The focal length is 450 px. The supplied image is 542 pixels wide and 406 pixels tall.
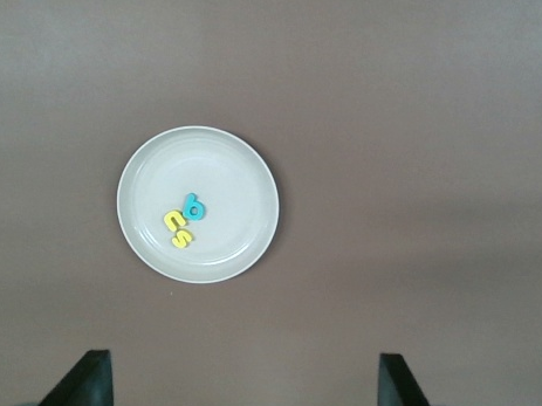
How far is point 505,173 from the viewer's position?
0.564m

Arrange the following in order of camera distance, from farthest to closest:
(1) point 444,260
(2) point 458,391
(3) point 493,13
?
(2) point 458,391 > (1) point 444,260 > (3) point 493,13

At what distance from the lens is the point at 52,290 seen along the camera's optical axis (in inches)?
24.03

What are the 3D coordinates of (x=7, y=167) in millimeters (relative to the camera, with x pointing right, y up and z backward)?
(-333, 45, -575)

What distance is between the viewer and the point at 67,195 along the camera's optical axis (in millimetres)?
581

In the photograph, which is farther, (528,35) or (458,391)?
(458,391)

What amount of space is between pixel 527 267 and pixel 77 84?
619 mm

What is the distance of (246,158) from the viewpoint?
551mm

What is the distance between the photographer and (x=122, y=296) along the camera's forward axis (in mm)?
610

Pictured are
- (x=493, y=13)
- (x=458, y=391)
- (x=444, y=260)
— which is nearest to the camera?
(x=493, y=13)

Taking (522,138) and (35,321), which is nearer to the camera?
(522,138)

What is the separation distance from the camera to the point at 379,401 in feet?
0.479

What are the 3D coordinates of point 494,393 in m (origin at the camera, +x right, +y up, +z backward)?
(0.315, -0.269, -0.631)

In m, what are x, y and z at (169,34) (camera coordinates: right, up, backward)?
(-0.121, 0.200, -0.535)

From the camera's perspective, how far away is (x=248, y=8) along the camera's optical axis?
528 millimetres

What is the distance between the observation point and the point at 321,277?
1.963 feet

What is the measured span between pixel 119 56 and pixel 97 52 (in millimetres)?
27

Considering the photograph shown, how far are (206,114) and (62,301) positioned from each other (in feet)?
1.050

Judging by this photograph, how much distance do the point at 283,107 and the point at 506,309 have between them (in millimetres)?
402

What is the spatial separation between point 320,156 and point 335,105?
0.064 m

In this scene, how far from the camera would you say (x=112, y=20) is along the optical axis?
533 millimetres

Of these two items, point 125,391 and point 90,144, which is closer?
point 90,144

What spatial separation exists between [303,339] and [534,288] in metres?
0.317
